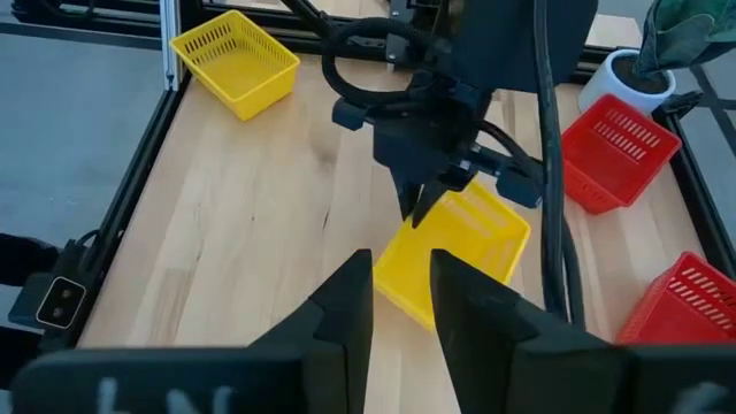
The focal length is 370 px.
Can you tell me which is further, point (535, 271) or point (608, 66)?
point (608, 66)

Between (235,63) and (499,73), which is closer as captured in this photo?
(499,73)

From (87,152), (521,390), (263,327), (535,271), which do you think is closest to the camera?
(521,390)

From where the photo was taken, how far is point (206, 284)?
0.41 metres

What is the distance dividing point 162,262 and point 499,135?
381 millimetres

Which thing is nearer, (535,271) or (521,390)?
(521,390)

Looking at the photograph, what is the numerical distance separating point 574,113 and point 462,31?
47.5cm

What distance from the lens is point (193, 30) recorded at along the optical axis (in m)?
0.52

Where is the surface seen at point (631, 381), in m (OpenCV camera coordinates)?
(0.026, 0.017, 0.037)

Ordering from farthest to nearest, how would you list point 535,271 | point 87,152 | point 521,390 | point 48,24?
point 87,152 > point 48,24 > point 535,271 > point 521,390

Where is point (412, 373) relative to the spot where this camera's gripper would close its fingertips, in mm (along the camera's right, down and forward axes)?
(35, 153, 275)

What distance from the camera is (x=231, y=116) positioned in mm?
530

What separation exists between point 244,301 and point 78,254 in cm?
18.2

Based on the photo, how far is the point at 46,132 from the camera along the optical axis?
1.55m

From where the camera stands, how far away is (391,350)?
393mm

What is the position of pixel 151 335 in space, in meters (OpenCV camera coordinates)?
(-0.226, 0.134, 0.386)

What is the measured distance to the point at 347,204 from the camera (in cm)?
47.4

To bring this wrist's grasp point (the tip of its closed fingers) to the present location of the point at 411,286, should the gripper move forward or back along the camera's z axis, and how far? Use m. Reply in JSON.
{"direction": "forward", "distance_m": 0.284}

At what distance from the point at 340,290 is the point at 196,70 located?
1.738 ft

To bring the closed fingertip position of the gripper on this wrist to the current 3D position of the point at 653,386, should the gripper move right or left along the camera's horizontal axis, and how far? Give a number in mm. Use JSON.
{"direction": "right", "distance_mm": 17}

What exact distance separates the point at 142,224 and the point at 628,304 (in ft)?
1.92

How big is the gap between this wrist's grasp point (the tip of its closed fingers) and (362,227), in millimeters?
351

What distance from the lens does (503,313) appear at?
0.07 metres

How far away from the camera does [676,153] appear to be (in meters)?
0.54

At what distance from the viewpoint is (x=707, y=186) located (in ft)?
1.66

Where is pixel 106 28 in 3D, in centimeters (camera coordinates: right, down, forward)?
(-41.4, -28.3, 58.5)

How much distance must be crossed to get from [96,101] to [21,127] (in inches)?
11.63
